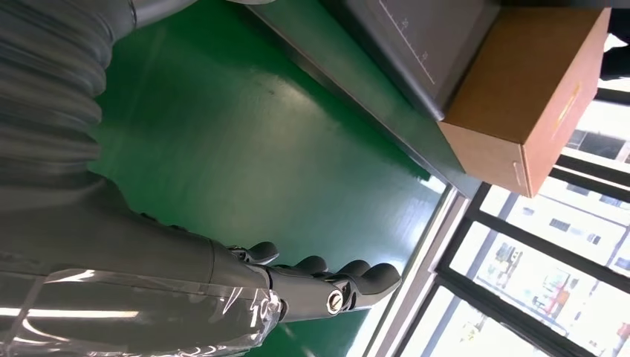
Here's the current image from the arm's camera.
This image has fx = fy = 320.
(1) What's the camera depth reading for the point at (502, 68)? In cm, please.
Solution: 42.5 cm
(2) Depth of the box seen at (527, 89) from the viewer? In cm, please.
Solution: 40.6 cm
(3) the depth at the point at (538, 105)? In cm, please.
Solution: 39.6 cm
